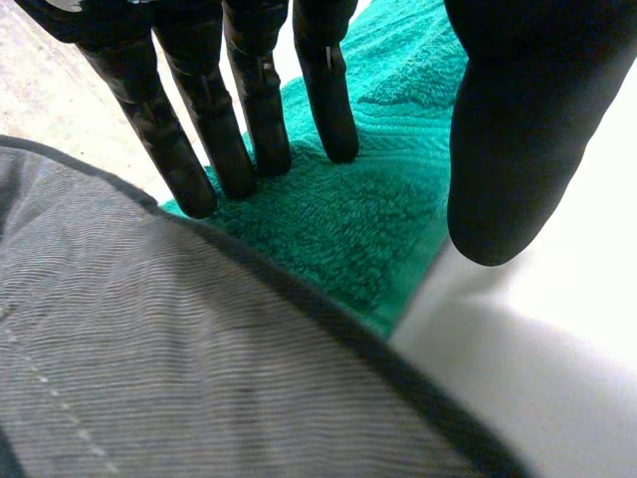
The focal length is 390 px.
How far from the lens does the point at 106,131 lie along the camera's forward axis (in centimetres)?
53.0

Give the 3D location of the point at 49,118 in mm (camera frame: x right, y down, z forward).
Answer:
(-342, -158, 491)

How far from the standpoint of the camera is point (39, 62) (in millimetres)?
479

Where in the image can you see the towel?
(338, 218)

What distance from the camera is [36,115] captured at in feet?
1.584

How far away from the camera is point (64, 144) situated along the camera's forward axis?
503 mm

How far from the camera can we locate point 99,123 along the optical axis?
0.524 metres

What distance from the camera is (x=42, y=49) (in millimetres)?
479

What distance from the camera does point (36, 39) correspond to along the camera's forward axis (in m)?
0.475

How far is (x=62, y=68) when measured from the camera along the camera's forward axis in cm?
49.3

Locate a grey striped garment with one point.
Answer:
[150, 350]
